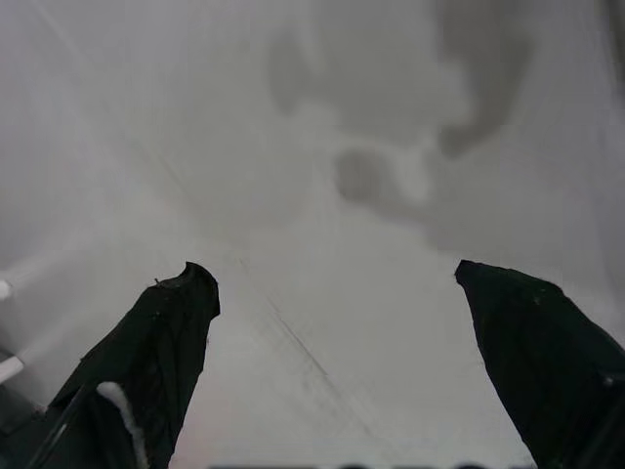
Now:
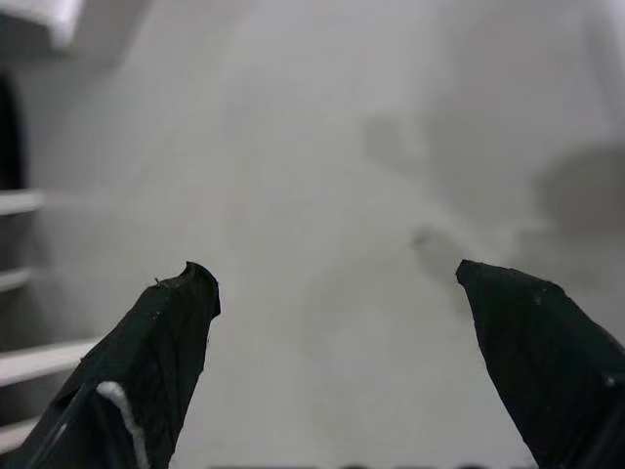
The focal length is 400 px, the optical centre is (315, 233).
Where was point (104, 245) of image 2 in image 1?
out of view
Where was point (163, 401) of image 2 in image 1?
on the gripper
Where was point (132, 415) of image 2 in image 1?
on the gripper
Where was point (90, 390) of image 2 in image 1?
on the gripper
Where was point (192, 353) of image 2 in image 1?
on the gripper
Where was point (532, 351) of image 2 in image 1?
on the gripper
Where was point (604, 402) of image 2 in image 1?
on the gripper
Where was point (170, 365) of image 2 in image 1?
on the gripper
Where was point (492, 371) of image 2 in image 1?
on the gripper
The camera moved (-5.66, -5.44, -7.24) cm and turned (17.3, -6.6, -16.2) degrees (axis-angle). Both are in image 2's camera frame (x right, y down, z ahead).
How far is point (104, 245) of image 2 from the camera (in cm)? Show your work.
In image 1: out of view, so can't triangulate
Depth by eye ≈ 79.0 cm
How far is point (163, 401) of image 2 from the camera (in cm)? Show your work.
In image 1: it moves with the camera, so can't triangulate
Depth by eye ≈ 7.1 cm
